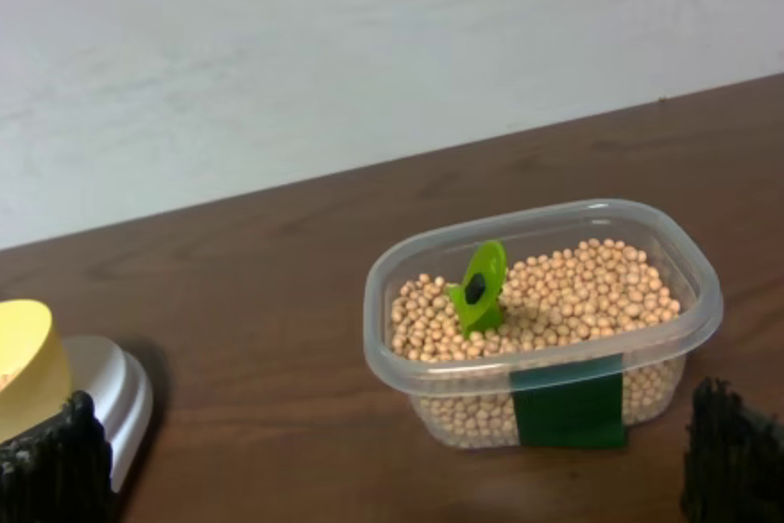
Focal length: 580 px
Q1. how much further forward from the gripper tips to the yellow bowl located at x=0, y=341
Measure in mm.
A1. 227mm

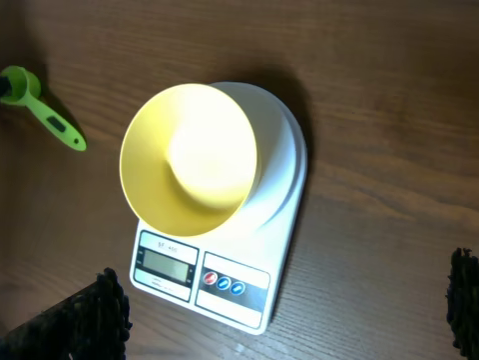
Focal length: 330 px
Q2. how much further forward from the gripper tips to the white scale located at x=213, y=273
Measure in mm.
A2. 166mm

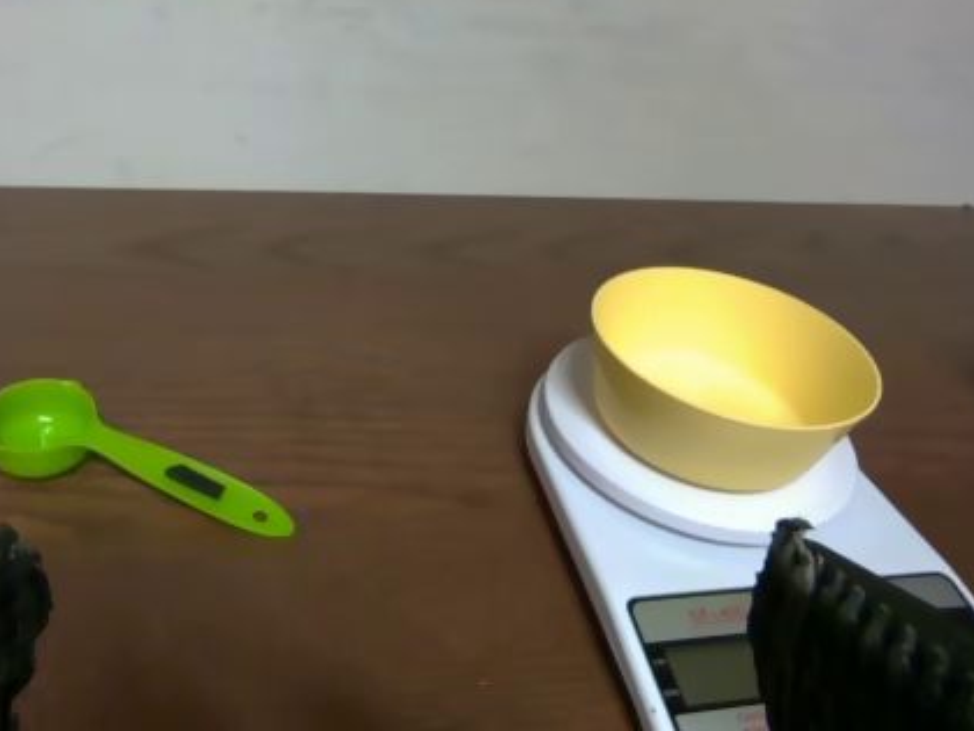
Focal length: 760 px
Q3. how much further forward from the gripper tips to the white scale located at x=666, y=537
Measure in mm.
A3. 156mm

